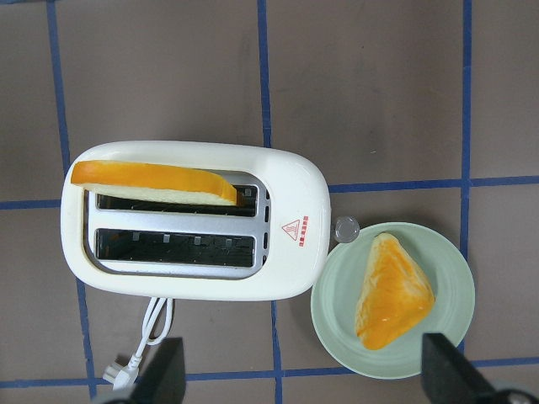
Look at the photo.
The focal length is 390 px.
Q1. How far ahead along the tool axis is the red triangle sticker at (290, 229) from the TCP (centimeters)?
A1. 16.0 centimeters

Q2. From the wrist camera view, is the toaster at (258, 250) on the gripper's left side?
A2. Yes

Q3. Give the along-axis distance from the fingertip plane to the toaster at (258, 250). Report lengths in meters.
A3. 0.163 meters

